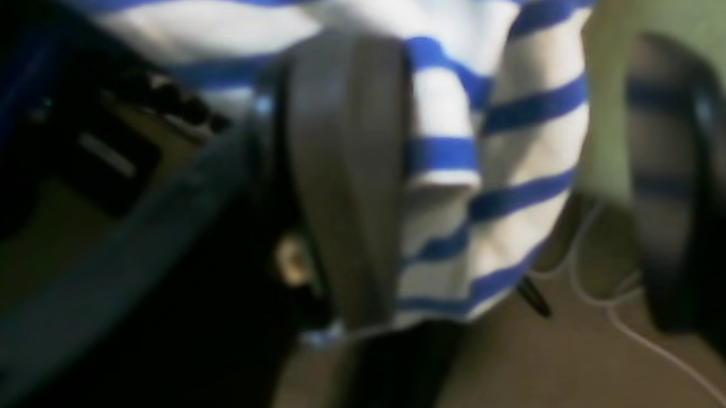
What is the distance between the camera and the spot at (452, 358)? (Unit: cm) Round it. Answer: approx. 93 cm
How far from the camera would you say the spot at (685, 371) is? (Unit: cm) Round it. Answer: approx. 84 cm
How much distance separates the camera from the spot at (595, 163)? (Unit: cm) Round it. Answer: approx. 15 cm
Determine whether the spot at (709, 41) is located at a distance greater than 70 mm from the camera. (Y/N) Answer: Y
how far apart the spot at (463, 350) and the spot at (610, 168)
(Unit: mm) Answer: approx. 804 mm
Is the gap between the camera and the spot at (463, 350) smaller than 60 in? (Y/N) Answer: Y
